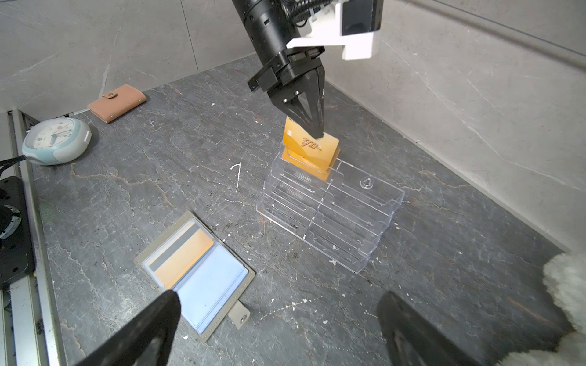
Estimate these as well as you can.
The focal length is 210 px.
Query: From the camera's view, if the gripper moved a little leftward, would the space between it and the gold credit card located at (312,148) get larger or smaller?
Result: larger
Query: Would a rightward sideways sweep of the gripper, in the camera's view, be the direction that could clip the gold credit card located at (312,148)?
Result: yes
